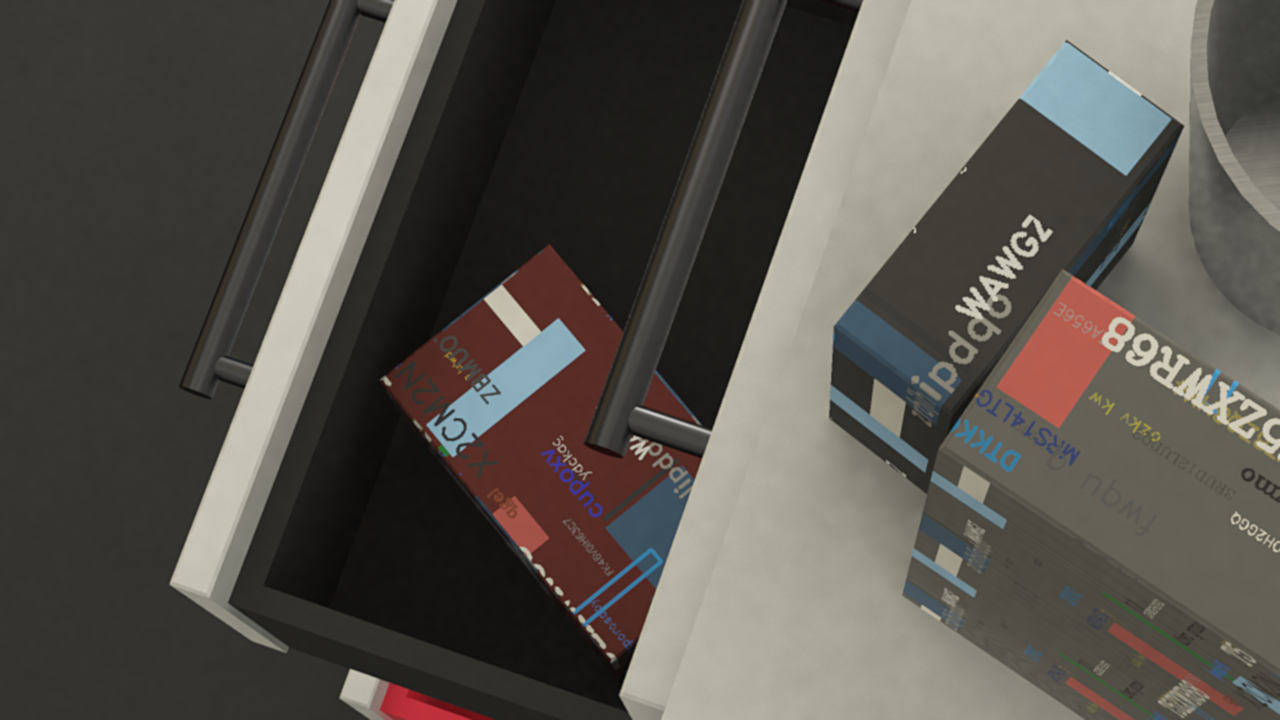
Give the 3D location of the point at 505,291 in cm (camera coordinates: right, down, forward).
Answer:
(-4.1, -2.1, 87.6)

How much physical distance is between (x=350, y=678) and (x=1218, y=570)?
2.180ft

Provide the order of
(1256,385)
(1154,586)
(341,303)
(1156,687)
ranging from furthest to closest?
(341,303) → (1256,385) → (1156,687) → (1154,586)

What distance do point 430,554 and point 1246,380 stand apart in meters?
0.359

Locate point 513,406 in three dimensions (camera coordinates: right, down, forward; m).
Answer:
(-0.038, 0.014, 0.868)

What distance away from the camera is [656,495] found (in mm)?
859

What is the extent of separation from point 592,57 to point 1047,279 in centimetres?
43.0

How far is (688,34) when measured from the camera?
0.966m

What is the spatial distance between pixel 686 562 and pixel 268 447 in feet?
0.658

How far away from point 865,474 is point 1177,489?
180 mm

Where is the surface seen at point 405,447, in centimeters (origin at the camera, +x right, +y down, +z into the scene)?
(-7.6, 2.9, 94.0)

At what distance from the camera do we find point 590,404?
34.12 inches

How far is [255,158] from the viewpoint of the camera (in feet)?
4.218

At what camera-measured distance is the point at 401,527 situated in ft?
3.066

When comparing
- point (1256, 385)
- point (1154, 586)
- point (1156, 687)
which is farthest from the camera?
point (1256, 385)

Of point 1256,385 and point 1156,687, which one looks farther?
point 1256,385

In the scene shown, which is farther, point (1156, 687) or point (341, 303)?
point (341, 303)

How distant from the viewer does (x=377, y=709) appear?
1105 millimetres

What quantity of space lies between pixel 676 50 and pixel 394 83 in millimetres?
156

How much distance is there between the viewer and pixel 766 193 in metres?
0.953

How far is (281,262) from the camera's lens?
4.181 feet

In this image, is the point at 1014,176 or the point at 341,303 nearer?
the point at 1014,176

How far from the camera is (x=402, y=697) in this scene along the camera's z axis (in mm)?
1110
